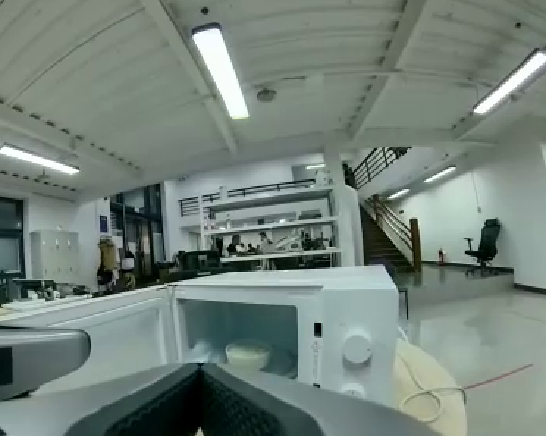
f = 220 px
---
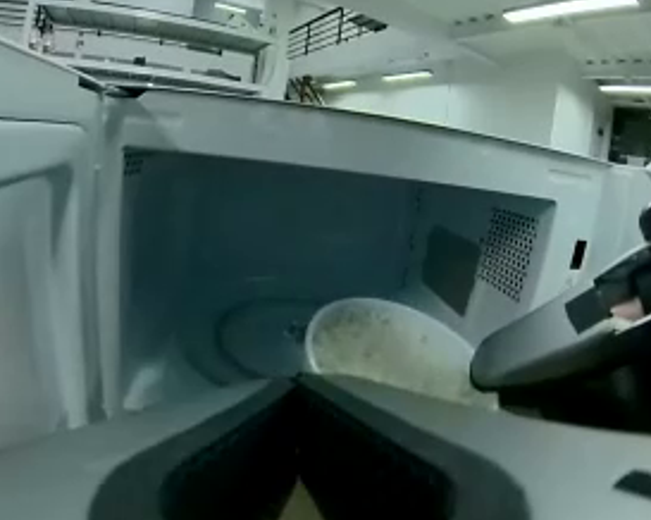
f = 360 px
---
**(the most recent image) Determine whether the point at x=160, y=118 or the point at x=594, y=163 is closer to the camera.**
The point at x=160, y=118.

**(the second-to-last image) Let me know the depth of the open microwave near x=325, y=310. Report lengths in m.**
0.30 meters.

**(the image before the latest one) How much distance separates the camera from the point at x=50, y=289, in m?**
1.42 meters.

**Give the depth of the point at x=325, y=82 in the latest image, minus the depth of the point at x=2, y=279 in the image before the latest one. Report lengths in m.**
2.95 meters.

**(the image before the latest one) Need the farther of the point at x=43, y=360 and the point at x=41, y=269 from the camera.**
The point at x=41, y=269.

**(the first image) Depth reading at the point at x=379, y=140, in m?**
3.67 meters.

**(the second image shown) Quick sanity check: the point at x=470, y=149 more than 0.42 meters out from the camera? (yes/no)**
No.

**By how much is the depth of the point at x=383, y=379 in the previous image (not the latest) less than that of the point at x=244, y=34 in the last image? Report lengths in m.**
2.25 meters.

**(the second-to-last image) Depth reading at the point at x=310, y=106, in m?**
3.02 meters.

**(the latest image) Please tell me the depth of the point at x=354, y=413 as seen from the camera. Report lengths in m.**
0.09 meters.

